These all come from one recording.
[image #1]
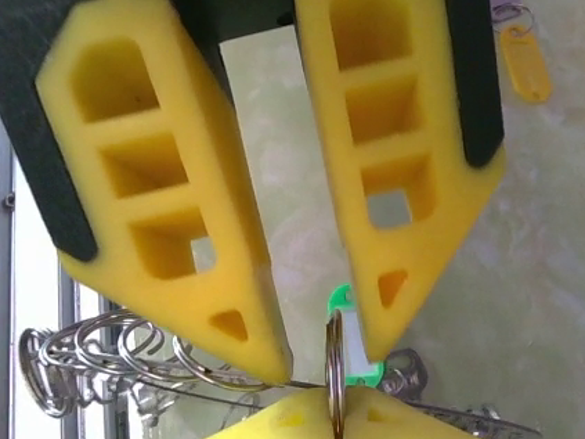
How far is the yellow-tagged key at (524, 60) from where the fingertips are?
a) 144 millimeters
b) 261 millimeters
b) 261 millimeters
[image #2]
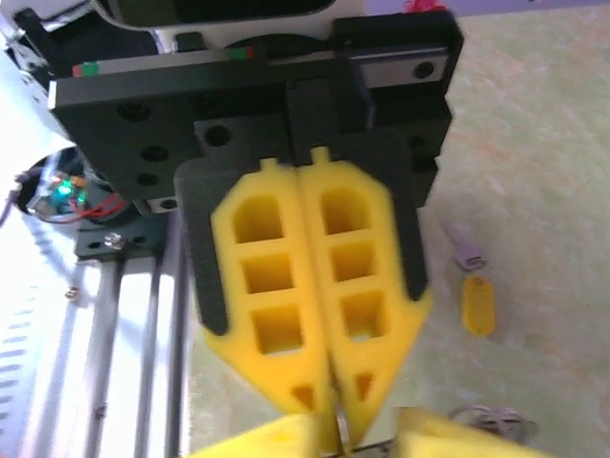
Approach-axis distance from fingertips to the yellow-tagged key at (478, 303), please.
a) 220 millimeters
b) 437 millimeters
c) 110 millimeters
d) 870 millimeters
a) 220 millimeters
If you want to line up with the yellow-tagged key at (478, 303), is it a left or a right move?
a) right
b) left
a) right
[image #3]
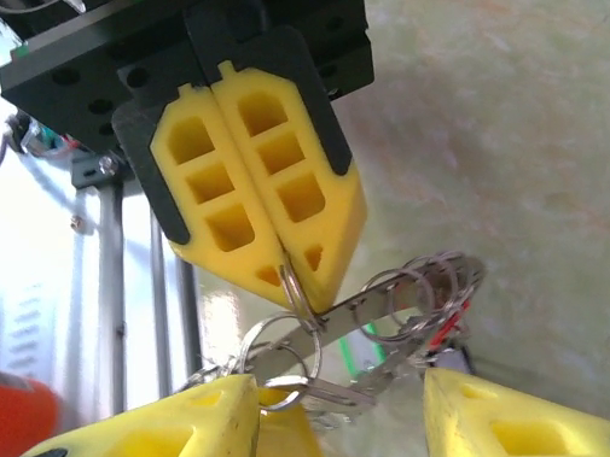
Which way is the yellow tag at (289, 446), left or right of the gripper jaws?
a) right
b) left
b) left
